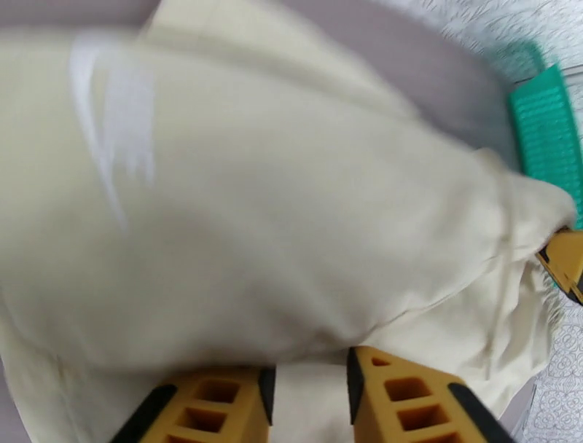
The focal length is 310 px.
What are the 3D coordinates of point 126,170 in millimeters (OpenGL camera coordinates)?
(-50, 13, -76)

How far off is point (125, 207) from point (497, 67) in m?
0.51

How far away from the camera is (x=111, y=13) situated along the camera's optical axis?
0.260ft

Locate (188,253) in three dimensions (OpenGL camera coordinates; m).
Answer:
(-0.031, -0.010, -0.080)

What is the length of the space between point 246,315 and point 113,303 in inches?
1.54

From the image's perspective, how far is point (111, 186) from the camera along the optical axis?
0.07 m

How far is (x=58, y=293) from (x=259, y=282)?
0.06 m

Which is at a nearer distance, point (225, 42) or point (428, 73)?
point (225, 42)

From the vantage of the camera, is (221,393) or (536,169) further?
(536,169)

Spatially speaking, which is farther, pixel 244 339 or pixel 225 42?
pixel 225 42

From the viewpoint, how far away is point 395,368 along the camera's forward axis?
71 mm

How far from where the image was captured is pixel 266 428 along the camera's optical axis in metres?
0.07

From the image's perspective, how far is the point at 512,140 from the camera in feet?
1.17

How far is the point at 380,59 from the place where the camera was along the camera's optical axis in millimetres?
172

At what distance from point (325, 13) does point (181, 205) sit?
0.14 m

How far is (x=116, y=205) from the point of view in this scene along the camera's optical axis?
0.241 feet

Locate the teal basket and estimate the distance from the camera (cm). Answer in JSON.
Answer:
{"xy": [543, 124], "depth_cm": 30.6}

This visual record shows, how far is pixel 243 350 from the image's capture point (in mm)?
83
